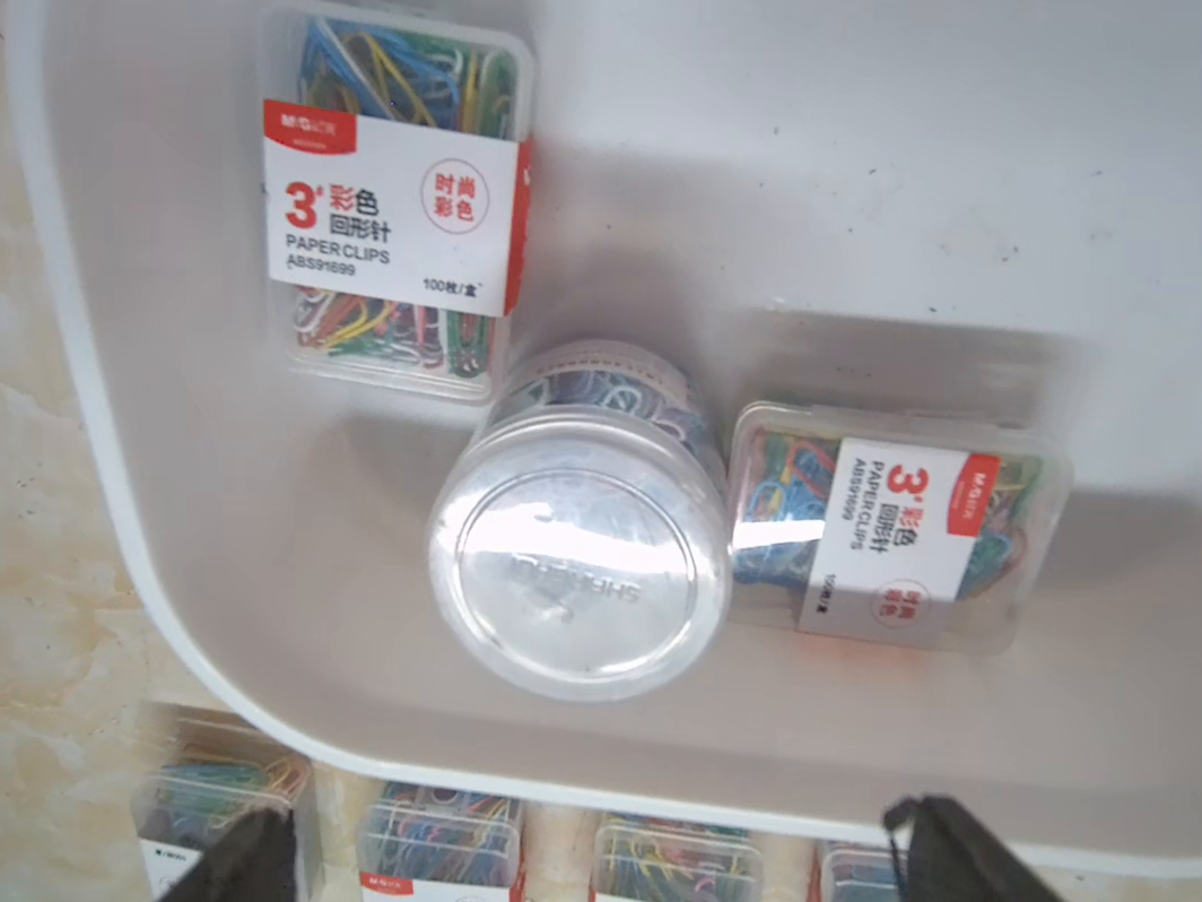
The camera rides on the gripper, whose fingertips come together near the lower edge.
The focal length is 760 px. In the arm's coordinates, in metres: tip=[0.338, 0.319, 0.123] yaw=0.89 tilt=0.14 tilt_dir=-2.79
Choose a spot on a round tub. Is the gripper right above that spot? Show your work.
Round tub: at (578, 569)
Where the gripper would land: (630, 587)
Offset right in the image ≈ -0.010 m
Offset up in the image ≈ 0.003 m
Image right, in the arm's axes = (cos(yaw), sin(yaw)) = (cos(0.89), sin(0.89)) = (0.629, 0.777)
Image up, in the arm's axes = (-sin(yaw), cos(yaw)) = (-0.777, 0.629)
Move = offset right × image right + offset up × image up = -0.010 × (0.629, 0.777) + 0.003 × (-0.777, 0.629) = (-0.009, -0.006) m
New position = tip + move = (0.338, 0.319) + (-0.009, -0.006) = (0.329, 0.313) m
Length of the move = √((-0.009)² + (-0.006)²) = 0.011 m
Lined up (within 0.02 m)? 0.011 < 0.02, so yes
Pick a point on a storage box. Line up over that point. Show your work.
Storage box: at (673, 769)
Where the gripper would land: (630, 587)
Offset right in the image ≈ 0.011 m
Offset up in the image ≈ -0.035 m
Image right, in the arm's axes = (cos(yaw), sin(yaw)) = (cos(0.89), sin(0.89)) = (0.629, 0.777)
Image up, in the arm's axes = (-sin(yaw), cos(yaw)) = (-0.777, 0.629)
Move = offset right × image right + offset up × image up = 0.011 × (0.629, 0.777) + (-0.035) × (-0.777, 0.629) = (0.034, -0.013) m
New position = tip + move = (0.338, 0.319) + (0.034, -0.013) = (0.372, 0.306) m
Length of the move = √(0.034² + (-0.013)²) = 0.036 m
Already lined up (within 0.02 m)? 0.036 ≥ 0.02, so no
